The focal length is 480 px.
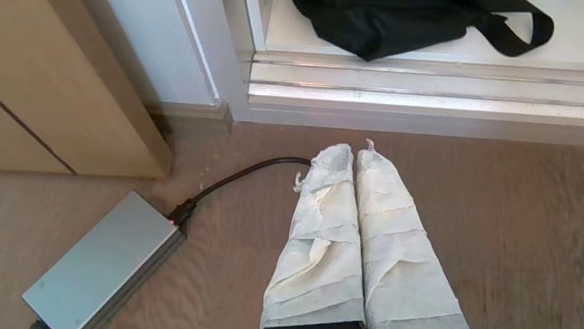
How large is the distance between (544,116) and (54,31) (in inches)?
27.33

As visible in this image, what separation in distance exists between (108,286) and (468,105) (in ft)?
2.013

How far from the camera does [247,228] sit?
0.759 m

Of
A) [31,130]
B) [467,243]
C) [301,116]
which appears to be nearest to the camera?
[31,130]

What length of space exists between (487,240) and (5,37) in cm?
68.6

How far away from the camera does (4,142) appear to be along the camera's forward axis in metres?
0.696

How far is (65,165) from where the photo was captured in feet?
2.483

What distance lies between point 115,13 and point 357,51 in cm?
36.5

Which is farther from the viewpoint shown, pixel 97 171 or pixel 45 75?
pixel 97 171

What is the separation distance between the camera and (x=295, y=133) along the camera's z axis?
83.5 centimetres

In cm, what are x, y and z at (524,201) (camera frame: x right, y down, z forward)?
(37.7, 6.0, 75.7)

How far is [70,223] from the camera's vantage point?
78.4 centimetres

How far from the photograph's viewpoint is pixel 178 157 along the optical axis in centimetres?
82.2

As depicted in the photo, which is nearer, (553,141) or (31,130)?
(31,130)

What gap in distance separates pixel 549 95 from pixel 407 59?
0.765 feet

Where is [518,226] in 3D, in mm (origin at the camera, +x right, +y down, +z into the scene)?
(359, 99, 737)

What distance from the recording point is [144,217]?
718 millimetres

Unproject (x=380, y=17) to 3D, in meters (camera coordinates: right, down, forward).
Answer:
(0.135, -0.222, 0.728)

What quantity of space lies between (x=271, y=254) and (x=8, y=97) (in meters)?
0.410

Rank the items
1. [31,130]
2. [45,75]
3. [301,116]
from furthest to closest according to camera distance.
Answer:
[301,116], [31,130], [45,75]

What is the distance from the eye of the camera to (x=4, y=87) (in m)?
0.568

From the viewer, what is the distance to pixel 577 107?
2.454 ft
